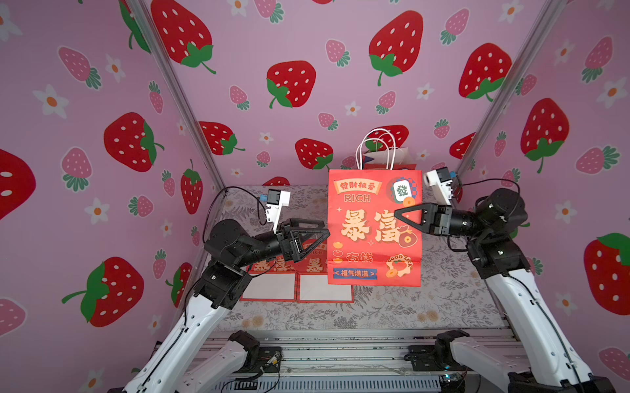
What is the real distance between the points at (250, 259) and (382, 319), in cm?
56.5
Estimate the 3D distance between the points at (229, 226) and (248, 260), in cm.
9.5
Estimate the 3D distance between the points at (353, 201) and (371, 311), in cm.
49.7
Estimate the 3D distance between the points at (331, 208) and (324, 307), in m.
0.48
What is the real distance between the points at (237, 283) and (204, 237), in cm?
11.2
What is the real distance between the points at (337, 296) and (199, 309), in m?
0.53
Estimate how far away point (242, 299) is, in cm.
87.3
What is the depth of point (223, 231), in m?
0.43
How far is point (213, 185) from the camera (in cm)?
119.6
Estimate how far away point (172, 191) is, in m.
0.87
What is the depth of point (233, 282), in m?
0.46
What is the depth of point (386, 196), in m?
0.54
